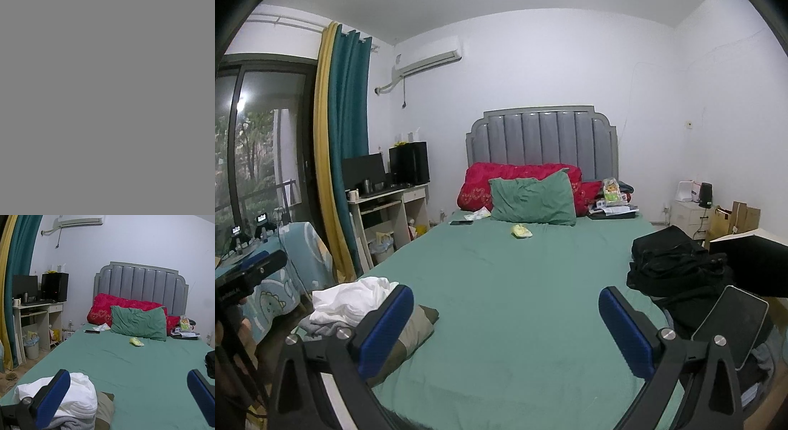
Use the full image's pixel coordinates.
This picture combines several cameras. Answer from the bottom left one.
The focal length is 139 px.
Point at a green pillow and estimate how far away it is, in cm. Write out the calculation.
Position in the image: (138, 323)
Opposite edges: (112, 322), (166, 324)
Size in pixels = sqrt((166 - 112)^2 + (324 - 322)^2) = 54 px
Physical size: about 60.7 cm
Depth = focal length * physical size / size in pixels = 139 * 60.7 / 54 = 156.2 cm
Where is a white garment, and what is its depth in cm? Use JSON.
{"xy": [77, 393], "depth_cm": 32.6}
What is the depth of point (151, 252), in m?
1.907
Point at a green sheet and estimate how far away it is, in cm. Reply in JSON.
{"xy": [143, 379], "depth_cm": 71.6}
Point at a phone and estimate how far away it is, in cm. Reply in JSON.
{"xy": [92, 331], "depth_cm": 143.9}
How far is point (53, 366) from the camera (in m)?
0.707
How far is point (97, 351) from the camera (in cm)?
99.3
